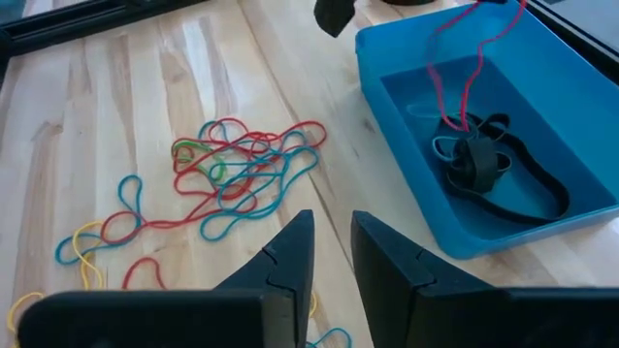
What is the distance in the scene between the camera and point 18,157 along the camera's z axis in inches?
14.86

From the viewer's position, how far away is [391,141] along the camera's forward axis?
1.034 ft

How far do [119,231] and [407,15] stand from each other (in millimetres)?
466

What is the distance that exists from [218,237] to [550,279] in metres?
0.284

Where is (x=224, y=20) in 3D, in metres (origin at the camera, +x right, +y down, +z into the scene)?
(-0.135, -0.244, 0.499)

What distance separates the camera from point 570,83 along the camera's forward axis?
300mm

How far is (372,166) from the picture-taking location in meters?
0.326

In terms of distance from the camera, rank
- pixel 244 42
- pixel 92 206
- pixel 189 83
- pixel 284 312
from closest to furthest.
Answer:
pixel 284 312 → pixel 92 206 → pixel 189 83 → pixel 244 42

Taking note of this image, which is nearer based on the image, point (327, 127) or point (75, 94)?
point (327, 127)

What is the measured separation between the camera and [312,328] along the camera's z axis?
9.80 inches

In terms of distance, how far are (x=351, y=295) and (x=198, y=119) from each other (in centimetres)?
26.8

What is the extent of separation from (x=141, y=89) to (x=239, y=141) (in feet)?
0.593

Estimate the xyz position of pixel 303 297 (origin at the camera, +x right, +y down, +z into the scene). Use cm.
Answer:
(-0.1, 2.7, 6.8)

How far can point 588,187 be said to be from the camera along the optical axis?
11.33 inches

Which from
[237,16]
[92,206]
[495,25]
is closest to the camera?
[92,206]

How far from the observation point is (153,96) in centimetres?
41.5

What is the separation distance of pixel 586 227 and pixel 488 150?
103 mm

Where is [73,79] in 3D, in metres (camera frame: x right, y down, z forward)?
(-0.343, -0.136, 0.452)

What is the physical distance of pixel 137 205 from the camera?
324 mm

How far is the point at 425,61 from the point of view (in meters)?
0.396

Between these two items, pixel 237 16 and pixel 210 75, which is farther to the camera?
pixel 237 16

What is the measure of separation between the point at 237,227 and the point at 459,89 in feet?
0.972

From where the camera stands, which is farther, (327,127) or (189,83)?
(189,83)
